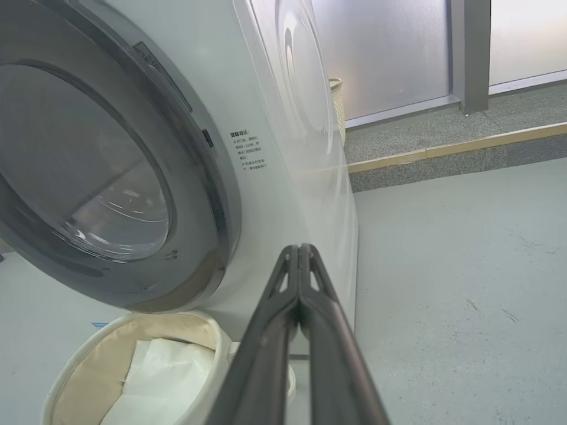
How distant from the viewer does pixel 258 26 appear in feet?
0.91

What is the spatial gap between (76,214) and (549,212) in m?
0.96

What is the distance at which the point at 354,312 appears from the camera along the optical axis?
0.58 m

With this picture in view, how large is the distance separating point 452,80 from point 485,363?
91.6cm

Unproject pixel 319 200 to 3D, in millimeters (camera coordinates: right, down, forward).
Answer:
(53, -17, 427)

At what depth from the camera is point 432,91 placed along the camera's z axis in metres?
1.00

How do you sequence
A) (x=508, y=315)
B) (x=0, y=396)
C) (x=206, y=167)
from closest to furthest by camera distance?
(x=206, y=167) < (x=508, y=315) < (x=0, y=396)

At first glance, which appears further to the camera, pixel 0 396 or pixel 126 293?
pixel 0 396

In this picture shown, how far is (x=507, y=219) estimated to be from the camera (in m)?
0.65

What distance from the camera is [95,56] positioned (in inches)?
10.50

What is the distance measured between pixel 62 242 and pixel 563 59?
1.42 metres

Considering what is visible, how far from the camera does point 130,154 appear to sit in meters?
0.40

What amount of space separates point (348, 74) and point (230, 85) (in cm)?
89.1

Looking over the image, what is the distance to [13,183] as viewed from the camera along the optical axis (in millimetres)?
450

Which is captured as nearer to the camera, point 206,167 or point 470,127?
point 206,167

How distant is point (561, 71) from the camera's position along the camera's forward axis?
33.82 inches

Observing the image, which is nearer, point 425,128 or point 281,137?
point 281,137

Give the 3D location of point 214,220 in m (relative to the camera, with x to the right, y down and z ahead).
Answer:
(-0.077, 0.009, 0.331)

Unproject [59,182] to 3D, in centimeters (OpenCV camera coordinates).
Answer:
(-34.4, -4.7, 45.8)

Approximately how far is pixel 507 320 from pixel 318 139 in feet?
1.49

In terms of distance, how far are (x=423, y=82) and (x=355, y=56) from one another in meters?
0.26

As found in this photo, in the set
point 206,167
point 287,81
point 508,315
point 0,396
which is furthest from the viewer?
point 0,396

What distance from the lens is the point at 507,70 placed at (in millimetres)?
899
